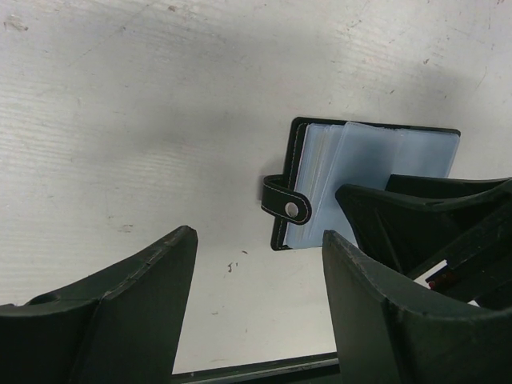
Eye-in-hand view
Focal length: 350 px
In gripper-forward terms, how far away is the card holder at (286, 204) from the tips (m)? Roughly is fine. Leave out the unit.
0.06
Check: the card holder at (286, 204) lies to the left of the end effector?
No.
